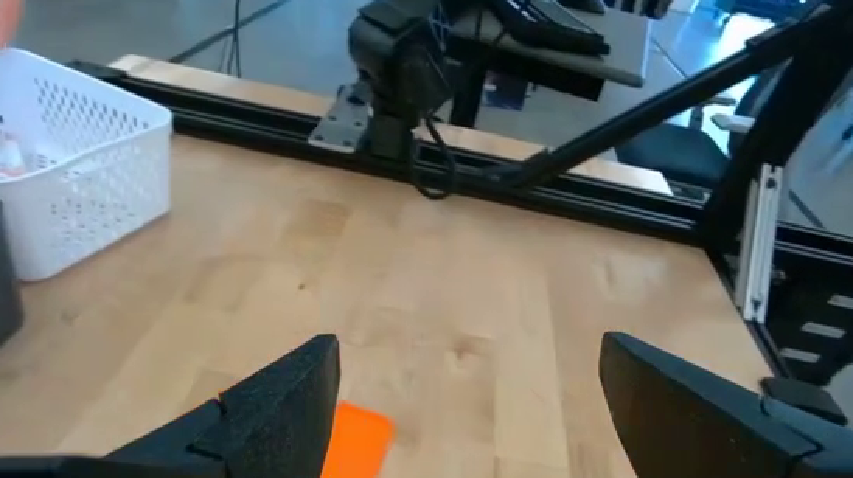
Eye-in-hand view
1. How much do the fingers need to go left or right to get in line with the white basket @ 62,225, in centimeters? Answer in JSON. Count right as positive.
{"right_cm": -24.8}
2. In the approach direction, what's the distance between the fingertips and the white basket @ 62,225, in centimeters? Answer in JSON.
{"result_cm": 22.1}
